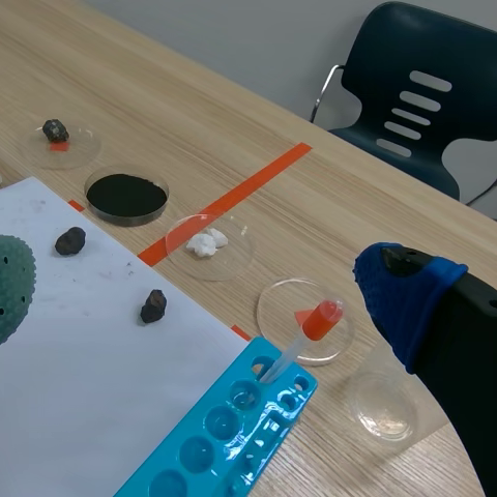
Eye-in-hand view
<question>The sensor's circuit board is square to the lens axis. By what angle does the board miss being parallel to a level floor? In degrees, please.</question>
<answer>44 degrees</answer>
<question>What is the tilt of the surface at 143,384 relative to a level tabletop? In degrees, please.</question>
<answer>1 degree</answer>
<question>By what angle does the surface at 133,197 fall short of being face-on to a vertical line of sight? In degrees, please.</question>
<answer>4 degrees</answer>
